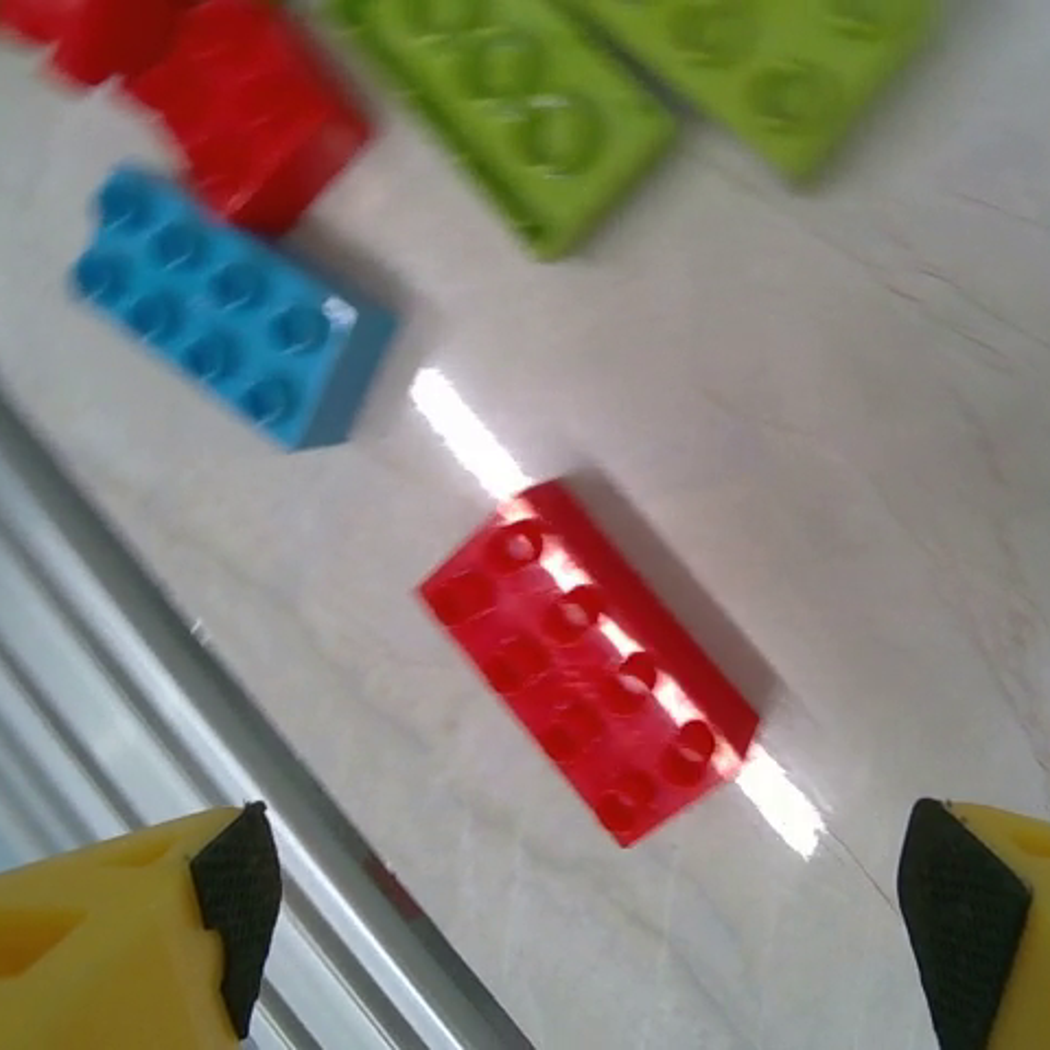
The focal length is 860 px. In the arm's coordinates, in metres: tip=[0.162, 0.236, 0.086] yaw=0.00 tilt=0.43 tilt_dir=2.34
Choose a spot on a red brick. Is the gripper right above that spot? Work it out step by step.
Red brick: at (589, 690)
Where the gripper would land: (697, 669)
Error right in the picture ~ -0.019 m
Error up in the picture ~ -0.005 m
Picture right, in the arm's axes = (cos(yaw), sin(yaw)) = (cos(0.00), sin(0.00)) = (1.000, 0.000)
Picture up, in the arm's axes = (-sin(yaw), cos(yaw)) = (0.000, 1.000)
Move = error right * picture right + error up * picture up = -0.019 * (1.000, 0.000) + (-0.005) * (0.000, 1.000) = (-0.019, -0.005) m
Goal = tip + move = (0.162, 0.236) + (-0.019, -0.005) = (0.143, 0.231) m
Distance to move = sqrt((-0.019)**2 + (-0.005)**2) = 0.01965 m
Lined up (within 0.02 m)? 0.01965 < 0.02, so yes
